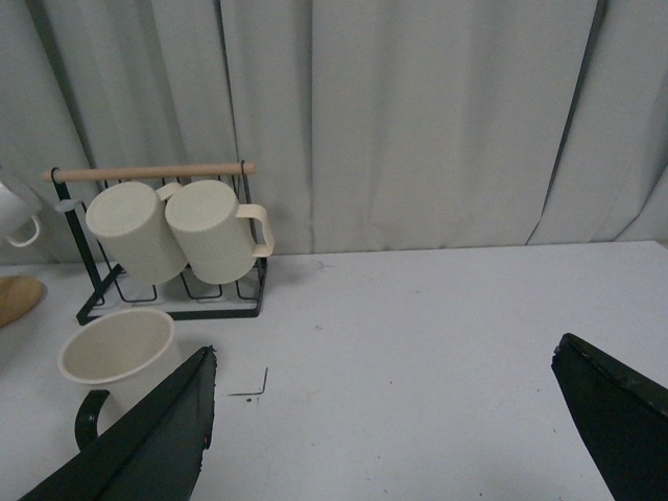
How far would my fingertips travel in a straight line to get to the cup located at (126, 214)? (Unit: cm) ~39.7 centimeters.
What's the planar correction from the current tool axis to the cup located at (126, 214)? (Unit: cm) Left: 22.2 centimeters, down: 10.6 centimeters.
